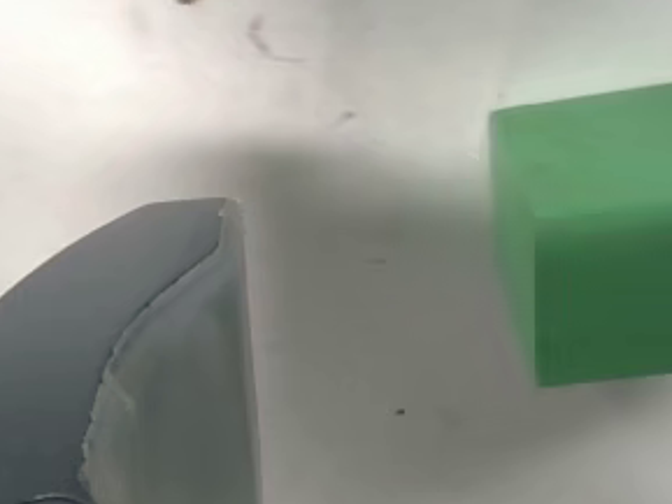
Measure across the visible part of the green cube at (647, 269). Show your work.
Physical size ~ 5.5 cm
Endpoints: (627, 90), (660, 376)
Size in the image = sqrt((660 - 627)**2 + (376 - 90)**2) = 288 px
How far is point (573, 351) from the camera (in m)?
0.166
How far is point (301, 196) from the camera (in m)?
0.194
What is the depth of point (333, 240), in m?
0.200
